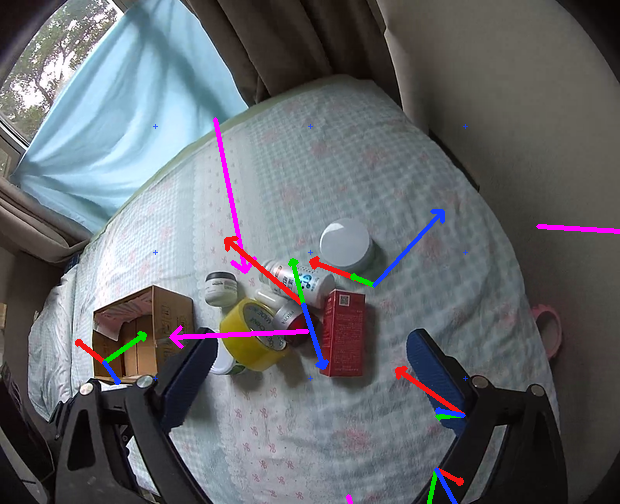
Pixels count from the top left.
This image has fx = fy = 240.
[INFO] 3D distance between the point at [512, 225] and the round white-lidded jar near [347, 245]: 0.408 m.
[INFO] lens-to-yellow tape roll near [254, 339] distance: 0.262 m.
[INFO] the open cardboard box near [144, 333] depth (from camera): 0.446 m.
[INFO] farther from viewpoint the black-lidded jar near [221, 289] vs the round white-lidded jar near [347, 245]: The black-lidded jar.
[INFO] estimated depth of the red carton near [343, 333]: 0.263 m.
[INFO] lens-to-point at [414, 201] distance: 0.324 m.
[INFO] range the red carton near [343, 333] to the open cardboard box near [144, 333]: 0.476 m.
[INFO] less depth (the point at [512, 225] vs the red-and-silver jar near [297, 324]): The red-and-silver jar near [297, 324].
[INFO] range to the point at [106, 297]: 0.574 m.
